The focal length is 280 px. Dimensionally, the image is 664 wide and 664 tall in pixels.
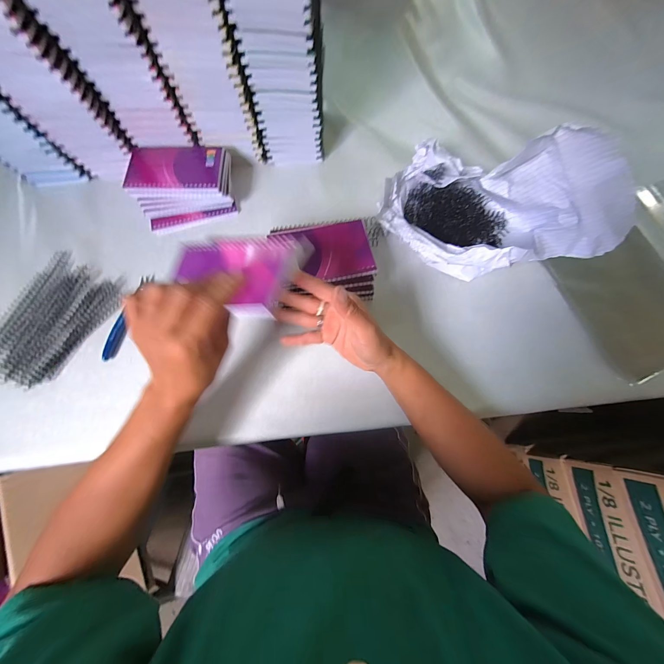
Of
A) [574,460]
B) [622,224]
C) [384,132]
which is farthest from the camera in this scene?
[574,460]

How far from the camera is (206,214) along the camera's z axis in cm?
43.8

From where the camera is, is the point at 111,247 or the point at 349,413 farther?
the point at 111,247

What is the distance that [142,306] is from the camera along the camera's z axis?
0.226 meters

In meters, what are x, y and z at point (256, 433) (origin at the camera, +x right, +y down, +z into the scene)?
(-0.094, 0.125, 0.350)

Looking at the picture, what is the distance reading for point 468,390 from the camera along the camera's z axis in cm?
36.6

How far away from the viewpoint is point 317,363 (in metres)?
0.372

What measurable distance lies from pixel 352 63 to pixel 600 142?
439 mm

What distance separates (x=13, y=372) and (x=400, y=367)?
1.591 ft

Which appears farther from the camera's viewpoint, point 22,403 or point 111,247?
point 111,247

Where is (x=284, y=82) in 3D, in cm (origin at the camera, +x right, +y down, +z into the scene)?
(-6.2, -32.3, 36.8)

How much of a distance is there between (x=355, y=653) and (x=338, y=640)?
0.042 ft

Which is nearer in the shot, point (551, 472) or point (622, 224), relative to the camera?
point (622, 224)

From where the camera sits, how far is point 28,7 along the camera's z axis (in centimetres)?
28.0

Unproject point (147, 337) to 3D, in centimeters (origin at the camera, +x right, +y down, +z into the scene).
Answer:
(-15.0, 0.5, 23.1)

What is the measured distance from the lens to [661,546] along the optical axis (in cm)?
47.9

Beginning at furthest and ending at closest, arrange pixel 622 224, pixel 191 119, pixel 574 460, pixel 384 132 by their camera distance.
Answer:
pixel 574 460
pixel 384 132
pixel 191 119
pixel 622 224

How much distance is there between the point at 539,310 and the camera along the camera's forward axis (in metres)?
0.396

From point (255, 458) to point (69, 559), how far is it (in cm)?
26.5

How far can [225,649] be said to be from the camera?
18.4 cm

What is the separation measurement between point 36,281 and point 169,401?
1.083 feet

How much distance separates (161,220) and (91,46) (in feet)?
0.629

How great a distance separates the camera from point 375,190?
464 millimetres
